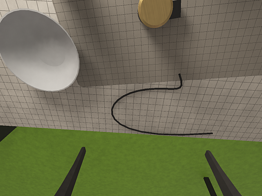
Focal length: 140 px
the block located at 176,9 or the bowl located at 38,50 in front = The block
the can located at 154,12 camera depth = 21 centimetres
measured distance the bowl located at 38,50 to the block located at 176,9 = 36 centimetres
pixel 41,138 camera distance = 185 centimetres
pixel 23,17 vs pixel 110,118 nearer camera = Pixel 23,17
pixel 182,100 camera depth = 44 centimetres
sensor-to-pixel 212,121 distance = 48 centimetres
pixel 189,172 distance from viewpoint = 211 centimetres
